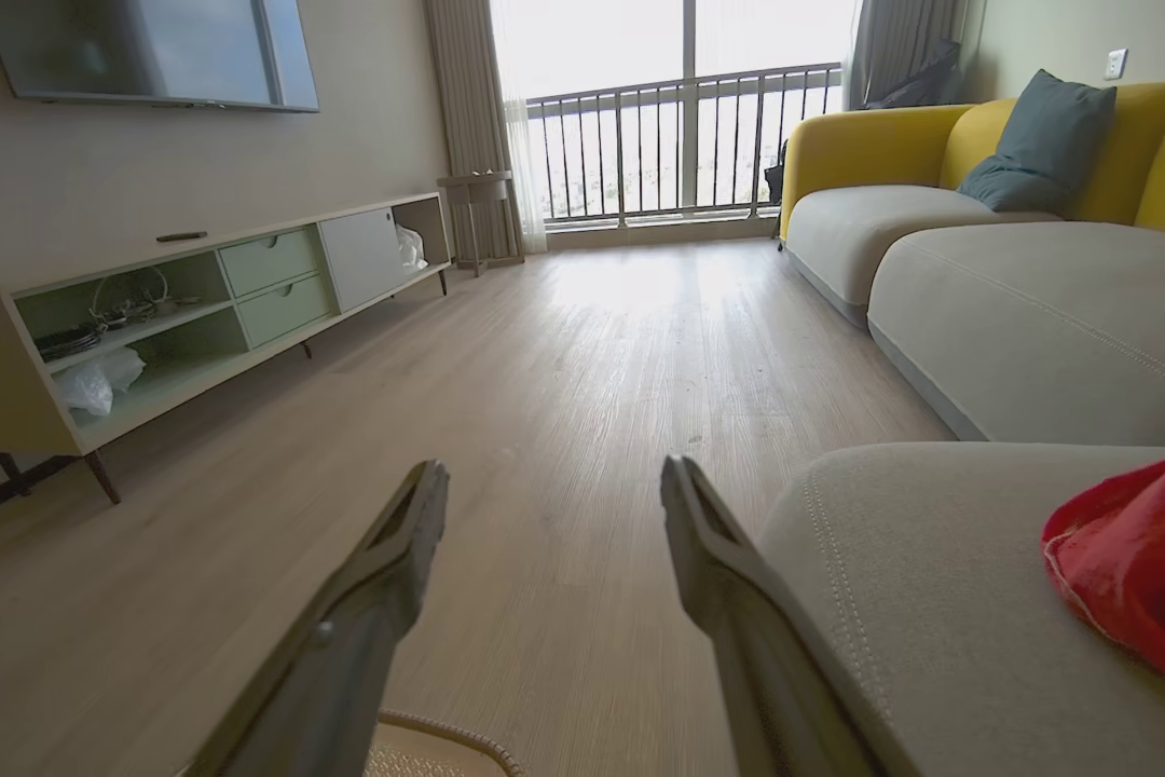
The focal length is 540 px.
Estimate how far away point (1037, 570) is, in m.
0.30
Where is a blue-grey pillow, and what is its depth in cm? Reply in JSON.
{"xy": [1031, 176], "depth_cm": 121.0}
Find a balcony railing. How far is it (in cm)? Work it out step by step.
Pixel: (653, 149)
Edge pixels: (682, 79), (698, 212)
Apparent size = √((698 - 682)² + (212 - 79)²) = 134 px
Real size ≈ 71.0 cm
Depth = focal length · real size / apparent size = 540 · 71.0 / 134 = 286.1 cm
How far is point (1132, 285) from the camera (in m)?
0.70
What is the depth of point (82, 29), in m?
1.25
